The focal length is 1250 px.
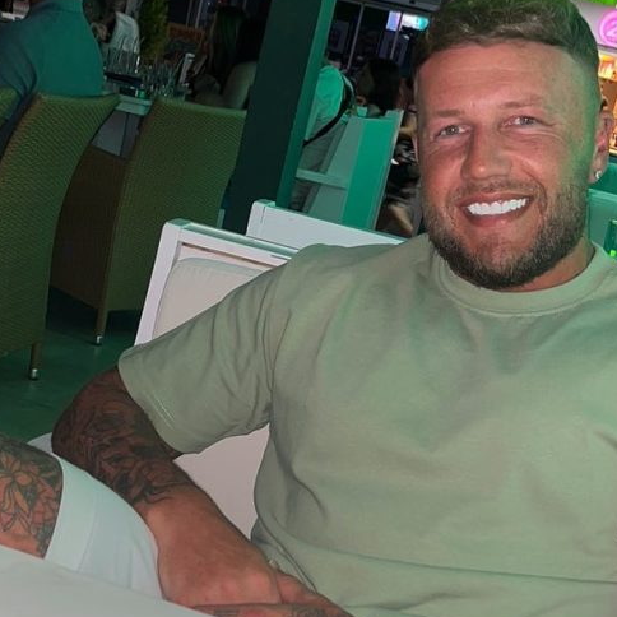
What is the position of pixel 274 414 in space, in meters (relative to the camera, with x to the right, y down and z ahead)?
(-0.05, 0.14, 1.68)

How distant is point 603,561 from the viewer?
147 centimetres

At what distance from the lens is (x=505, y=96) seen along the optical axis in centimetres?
164

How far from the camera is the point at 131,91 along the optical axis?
18.9ft

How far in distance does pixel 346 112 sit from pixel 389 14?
11.8 metres

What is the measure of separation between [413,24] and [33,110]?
1529 cm

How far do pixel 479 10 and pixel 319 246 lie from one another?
1.27ft

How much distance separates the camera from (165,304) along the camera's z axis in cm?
200

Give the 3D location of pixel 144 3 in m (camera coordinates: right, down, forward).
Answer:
(-1.48, -2.75, 11.22)

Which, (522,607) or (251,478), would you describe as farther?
(251,478)

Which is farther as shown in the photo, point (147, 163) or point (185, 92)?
point (185, 92)

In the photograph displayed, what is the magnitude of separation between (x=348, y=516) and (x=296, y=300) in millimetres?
302

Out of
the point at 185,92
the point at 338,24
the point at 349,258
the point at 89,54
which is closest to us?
the point at 349,258

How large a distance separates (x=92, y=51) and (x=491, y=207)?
2833mm

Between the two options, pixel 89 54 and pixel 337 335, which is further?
pixel 89 54

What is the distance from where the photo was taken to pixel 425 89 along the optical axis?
5.56ft

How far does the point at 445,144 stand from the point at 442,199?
0.08 metres

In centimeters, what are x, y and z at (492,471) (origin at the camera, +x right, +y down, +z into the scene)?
(21, 19, 146)

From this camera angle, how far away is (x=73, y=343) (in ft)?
14.8

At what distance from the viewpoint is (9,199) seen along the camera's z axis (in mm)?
3462

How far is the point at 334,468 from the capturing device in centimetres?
155

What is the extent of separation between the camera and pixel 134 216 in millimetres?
4481

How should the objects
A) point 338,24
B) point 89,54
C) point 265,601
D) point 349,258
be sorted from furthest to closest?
point 338,24
point 89,54
point 349,258
point 265,601
